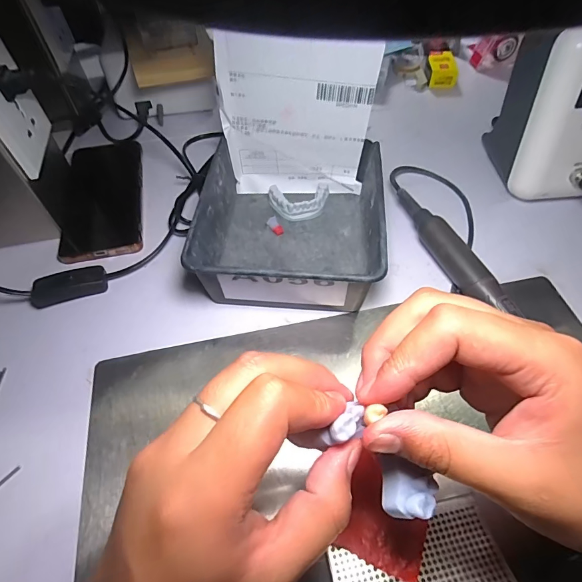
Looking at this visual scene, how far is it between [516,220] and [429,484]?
1.005 feet

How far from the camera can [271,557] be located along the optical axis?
0.479ft

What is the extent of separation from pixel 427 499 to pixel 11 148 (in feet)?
1.279

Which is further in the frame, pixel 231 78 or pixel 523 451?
pixel 231 78

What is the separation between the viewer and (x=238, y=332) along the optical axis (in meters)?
0.323

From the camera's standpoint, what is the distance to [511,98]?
1.242ft

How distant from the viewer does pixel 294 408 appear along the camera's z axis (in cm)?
14.0

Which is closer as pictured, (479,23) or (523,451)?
(523,451)

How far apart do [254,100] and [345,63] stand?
0.291 feet

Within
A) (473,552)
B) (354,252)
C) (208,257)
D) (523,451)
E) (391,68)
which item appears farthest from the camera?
(391,68)

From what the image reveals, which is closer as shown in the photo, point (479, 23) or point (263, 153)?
point (263, 153)

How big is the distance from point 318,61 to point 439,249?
7.67 inches

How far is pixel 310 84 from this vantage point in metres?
0.343

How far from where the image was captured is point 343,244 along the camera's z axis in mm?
376

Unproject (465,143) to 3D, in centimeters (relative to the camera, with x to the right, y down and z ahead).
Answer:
(21.0, -17.8, 46.2)

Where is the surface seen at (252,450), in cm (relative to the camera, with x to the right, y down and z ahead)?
(-1.3, 5.4, 13.0)

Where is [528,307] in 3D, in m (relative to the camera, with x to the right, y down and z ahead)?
(0.212, 0.015, 0.341)

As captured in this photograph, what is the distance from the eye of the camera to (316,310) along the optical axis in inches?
13.01

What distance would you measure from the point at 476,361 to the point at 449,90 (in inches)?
20.09

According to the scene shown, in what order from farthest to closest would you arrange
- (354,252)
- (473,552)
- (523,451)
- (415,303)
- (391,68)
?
(391,68), (354,252), (473,552), (415,303), (523,451)

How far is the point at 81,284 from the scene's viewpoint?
13.27 inches

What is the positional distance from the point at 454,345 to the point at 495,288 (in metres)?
0.192

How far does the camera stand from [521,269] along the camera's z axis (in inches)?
14.27
